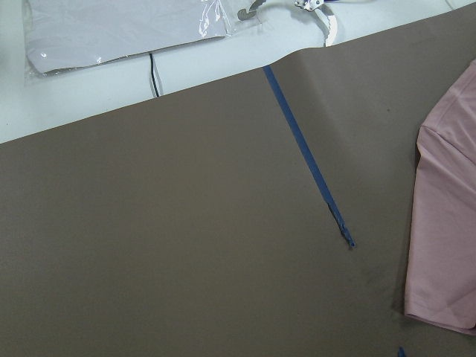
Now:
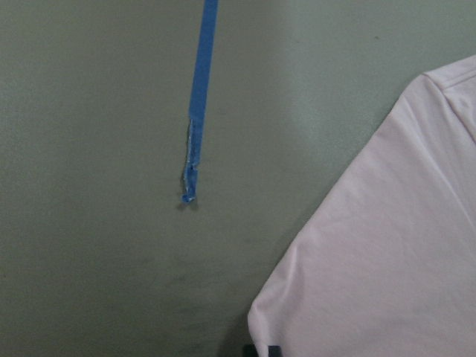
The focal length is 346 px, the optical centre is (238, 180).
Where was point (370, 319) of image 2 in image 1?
[453, 263]
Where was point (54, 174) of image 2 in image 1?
[285, 259]
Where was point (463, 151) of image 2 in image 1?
[458, 161]
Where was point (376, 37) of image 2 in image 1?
[389, 110]
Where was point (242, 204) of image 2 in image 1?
[375, 235]
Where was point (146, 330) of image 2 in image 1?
[368, 308]
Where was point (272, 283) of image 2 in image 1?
[407, 266]
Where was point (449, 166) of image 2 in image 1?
[455, 172]
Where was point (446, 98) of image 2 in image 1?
[439, 134]
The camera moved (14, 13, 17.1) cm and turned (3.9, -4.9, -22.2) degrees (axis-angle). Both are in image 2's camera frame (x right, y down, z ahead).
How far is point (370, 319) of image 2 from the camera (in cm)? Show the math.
In image 1: (453, 263)
Lens distortion: small
With the camera's turn undone = (453, 263) rotated by (-3.9, 4.9, 22.2) degrees = (445, 381)
Disparity in x = 445 - 370 = 75 px
Pixels from centre = 445 - 238 = 207 px
Depth = (focal length * move right - pixels from centre * move ahead) / disparity = (346 * 14 - 207 * 17.1) / 75 = (4844 - 3539.7) / 75 = 1304.3 / 75 = 17.4 cm
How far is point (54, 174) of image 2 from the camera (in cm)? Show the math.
In image 1: (285, 259)
Lens distortion: small
With the camera's turn undone = (285, 259) rotated by (-3.9, 4.9, 22.2) degrees = (277, 303)
Disparity in x = 277 - 54 = 223 px
Pixels from centre = 277 - 238 = 39 px
Depth = (focal length * move right - pixels from centre * move ahead) / disparity = (346 * 14 - 39 * 17.1) / 223 = (4844 - 666.9) / 223 = 4177.1 / 223 = 18.7 cm
